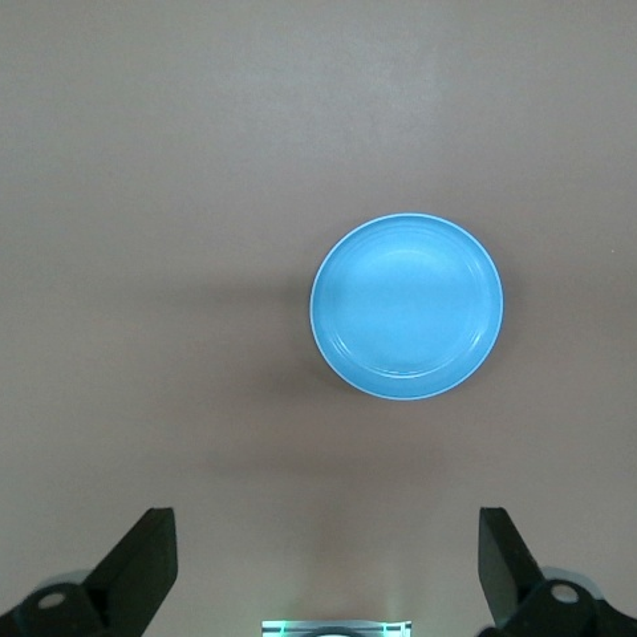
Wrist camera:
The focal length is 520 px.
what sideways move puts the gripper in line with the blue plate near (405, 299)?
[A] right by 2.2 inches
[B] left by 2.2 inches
A
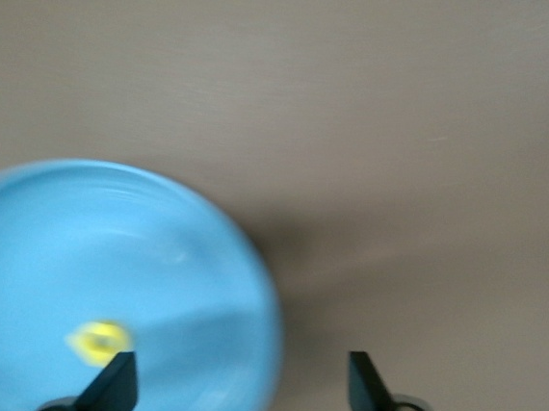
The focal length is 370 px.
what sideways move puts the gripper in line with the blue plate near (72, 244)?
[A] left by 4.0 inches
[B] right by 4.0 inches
A
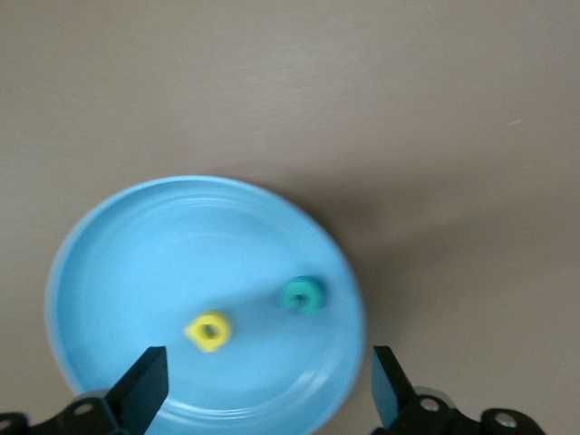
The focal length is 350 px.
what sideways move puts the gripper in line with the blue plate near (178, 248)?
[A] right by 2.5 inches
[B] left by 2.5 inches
B
